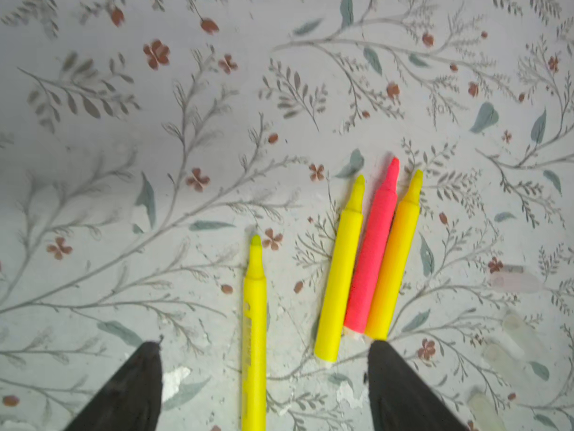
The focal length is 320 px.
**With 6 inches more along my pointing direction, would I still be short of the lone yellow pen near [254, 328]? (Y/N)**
N

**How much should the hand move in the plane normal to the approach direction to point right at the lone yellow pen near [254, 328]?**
0.2 inches left, 3.2 inches down

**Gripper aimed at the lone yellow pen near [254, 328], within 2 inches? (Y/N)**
N

